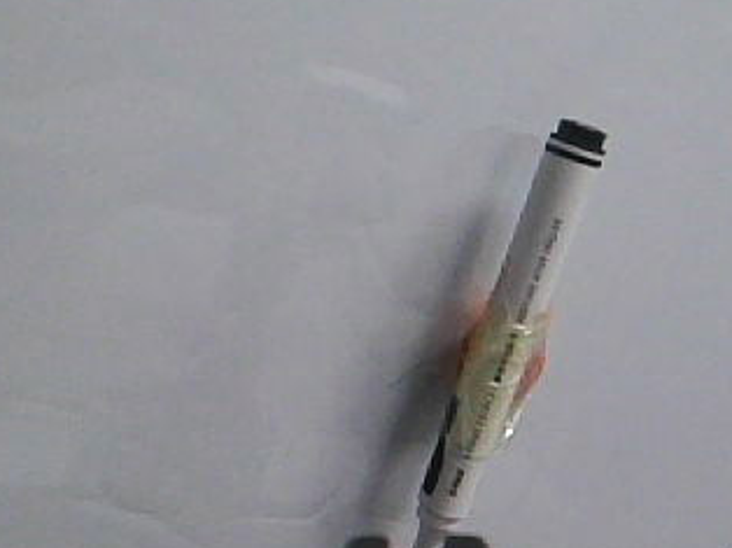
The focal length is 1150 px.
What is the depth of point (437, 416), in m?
0.315
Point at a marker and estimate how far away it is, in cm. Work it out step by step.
Pixel: (483, 406)
Edge pixels: (469, 346), (524, 366)
Apparent span = √((524 − 469)² + (366 − 346)²) = 59 px
Real span ≈ 1.6 cm
Distance = focal length × real span / apparent span = 1150 × 1.6 / 59 = 31.2 cm
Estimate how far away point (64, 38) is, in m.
0.237
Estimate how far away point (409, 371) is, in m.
0.305
